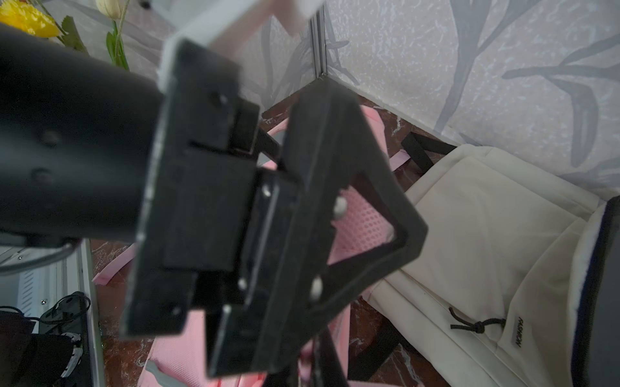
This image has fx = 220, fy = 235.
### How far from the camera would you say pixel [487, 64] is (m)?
around 0.356 meters

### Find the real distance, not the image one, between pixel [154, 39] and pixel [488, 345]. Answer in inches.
around 27.7 inches

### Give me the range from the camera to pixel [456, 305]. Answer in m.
around 0.267 meters

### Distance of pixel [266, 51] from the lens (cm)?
around 57.1 centimeters

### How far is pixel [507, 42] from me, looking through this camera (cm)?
around 32.4 centimeters

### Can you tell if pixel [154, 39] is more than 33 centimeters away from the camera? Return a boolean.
true

